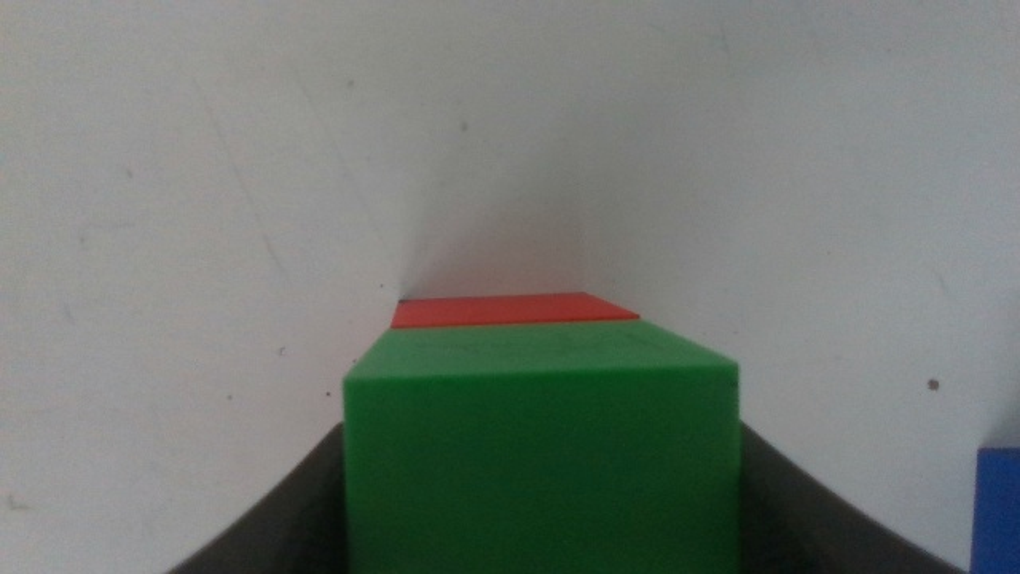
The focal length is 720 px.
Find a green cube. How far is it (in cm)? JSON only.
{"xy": [542, 455], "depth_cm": 9.4}
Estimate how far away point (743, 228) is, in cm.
20.3
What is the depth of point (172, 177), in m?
0.178
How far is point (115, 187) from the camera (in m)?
0.176
